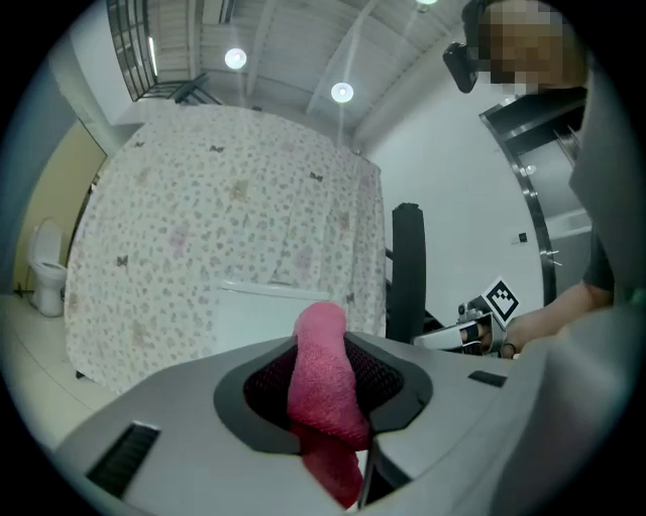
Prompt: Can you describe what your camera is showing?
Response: A fisheye view shows a pink cloth at the gripper in front of a patterned curtain, with a toilet off to the left and a person on the right.

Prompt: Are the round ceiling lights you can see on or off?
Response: The round ceiling lights are on.

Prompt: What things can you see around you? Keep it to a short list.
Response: Pink cloth, patterned curtain, toilet, ceiling lights, person, black-and-white marker

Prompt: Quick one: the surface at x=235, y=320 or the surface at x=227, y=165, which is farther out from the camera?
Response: The surface at x=227, y=165

